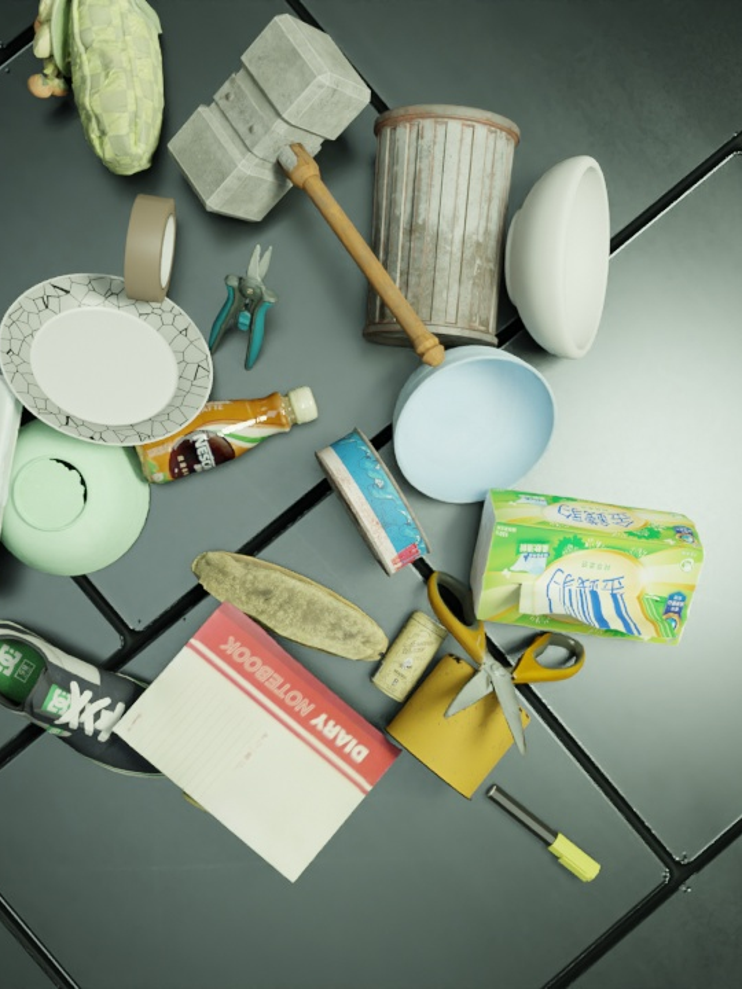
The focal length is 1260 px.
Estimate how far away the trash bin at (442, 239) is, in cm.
113.0
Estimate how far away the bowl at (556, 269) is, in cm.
112.4
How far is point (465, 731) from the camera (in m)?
1.09
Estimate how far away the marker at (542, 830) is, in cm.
117.6
